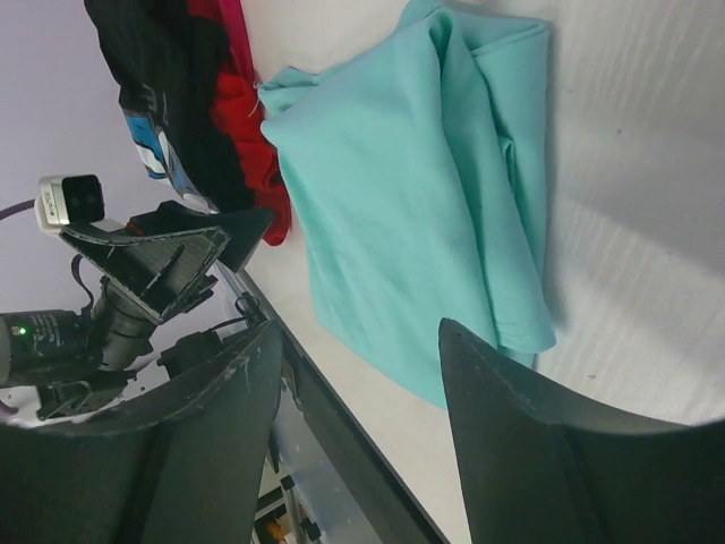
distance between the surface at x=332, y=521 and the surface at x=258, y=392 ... 75.4 cm
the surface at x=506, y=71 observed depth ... 15.8 cm
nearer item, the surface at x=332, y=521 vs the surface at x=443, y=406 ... The surface at x=443, y=406
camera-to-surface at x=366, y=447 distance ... 48.1 cm
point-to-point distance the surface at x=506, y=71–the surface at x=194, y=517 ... 16.3 cm
